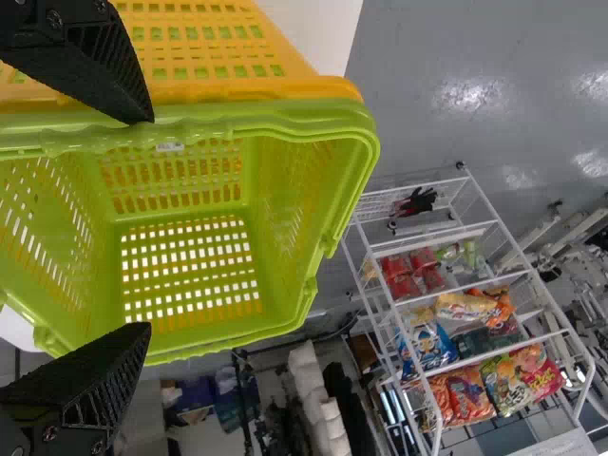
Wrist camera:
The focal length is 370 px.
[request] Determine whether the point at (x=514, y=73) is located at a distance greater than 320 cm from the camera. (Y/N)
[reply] N
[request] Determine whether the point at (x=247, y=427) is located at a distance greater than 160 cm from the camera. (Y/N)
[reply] Y
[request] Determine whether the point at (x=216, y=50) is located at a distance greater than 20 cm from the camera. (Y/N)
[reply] Y
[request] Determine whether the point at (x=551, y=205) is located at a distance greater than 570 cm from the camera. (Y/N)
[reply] N
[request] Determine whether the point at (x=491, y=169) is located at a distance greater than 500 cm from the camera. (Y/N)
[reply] N
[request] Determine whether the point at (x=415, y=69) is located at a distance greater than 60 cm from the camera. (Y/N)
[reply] Y
